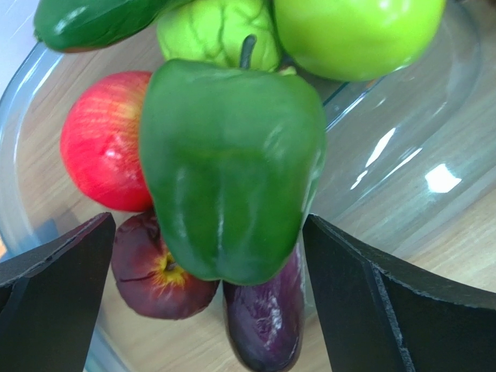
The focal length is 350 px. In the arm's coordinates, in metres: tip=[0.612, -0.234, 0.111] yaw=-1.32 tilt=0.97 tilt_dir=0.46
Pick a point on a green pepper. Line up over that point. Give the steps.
Green pepper: at (229, 162)
Spot straight below the gripper: (209, 226)
Error right in the picture ~ 0.017 m
Error up in the picture ~ 0.022 m
Picture right, in the arm's axes = (cos(yaw), sin(yaw)) = (cos(-1.32), sin(-1.32)) = (0.248, -0.969)
Picture up, in the arm's axes = (-sin(yaw), cos(yaw)) = (0.969, 0.248)
Move = error right * picture right + error up * picture up = 0.017 * (0.248, -0.969) + 0.022 * (0.969, 0.248) = (0.026, -0.011) m
Goal = tip + move = (0.612, -0.234) + (0.026, -0.011) = (0.638, -0.245) m
Length of the move = sqrt(0.026**2 + (-0.011)**2) = 0.028 m
Already lined up (within 0.02 m)? 0.028 >= 0.02, so no
